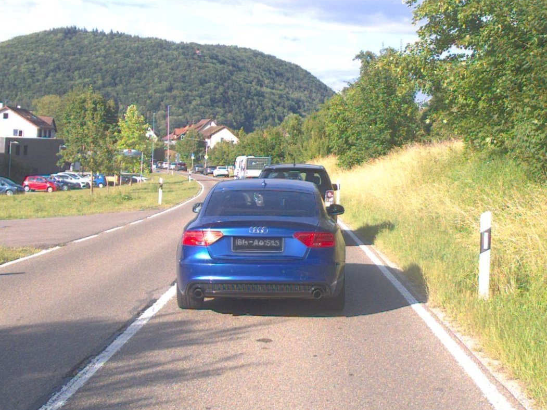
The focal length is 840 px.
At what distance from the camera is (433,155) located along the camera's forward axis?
1725 inches

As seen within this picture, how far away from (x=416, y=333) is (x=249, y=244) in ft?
6.06

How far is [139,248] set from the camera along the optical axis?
53.3 ft

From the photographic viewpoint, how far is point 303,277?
826 cm

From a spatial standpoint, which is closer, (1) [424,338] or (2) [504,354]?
(2) [504,354]

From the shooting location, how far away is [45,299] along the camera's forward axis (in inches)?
383

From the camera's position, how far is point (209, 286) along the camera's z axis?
842cm

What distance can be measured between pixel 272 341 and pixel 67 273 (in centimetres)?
530

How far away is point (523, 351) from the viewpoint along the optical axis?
6.70 meters

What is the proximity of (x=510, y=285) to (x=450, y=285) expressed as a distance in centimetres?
80

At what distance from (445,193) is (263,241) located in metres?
16.3

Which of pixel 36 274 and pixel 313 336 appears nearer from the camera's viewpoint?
pixel 313 336

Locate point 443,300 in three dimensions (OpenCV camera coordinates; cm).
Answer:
(199, 106, 975)

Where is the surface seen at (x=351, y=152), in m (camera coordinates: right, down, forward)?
(5.38, -3.44, 58.09)

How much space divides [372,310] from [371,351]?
2.03m

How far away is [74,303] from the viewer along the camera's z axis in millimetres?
9578

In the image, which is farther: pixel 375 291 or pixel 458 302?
pixel 375 291

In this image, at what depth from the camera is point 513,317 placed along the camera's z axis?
8.08m

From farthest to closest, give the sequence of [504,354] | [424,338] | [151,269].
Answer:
1. [151,269]
2. [424,338]
3. [504,354]

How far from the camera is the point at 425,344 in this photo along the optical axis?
7441 mm

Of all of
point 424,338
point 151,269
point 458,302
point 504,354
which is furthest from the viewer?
point 151,269

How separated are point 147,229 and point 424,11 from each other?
10.6 meters

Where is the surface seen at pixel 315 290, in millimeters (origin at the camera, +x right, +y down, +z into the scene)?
(413, 806, 8342)
